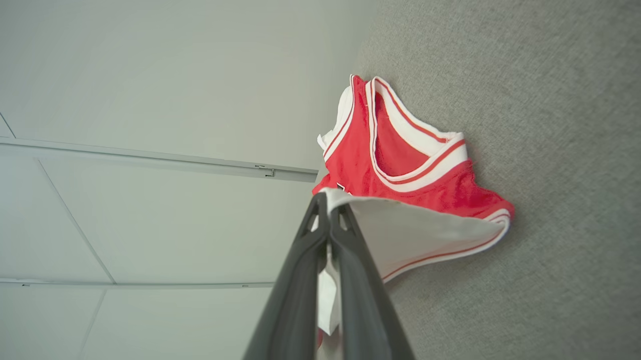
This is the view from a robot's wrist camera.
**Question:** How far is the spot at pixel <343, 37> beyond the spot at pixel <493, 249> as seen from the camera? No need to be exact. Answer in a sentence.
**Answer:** Seen from the camera, the spot at pixel <343, 37> lies further off than the spot at pixel <493, 249> by about 19 inches.

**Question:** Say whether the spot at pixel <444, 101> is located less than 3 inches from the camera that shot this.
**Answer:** No.

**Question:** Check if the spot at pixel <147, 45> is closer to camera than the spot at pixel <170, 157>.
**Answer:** Yes.

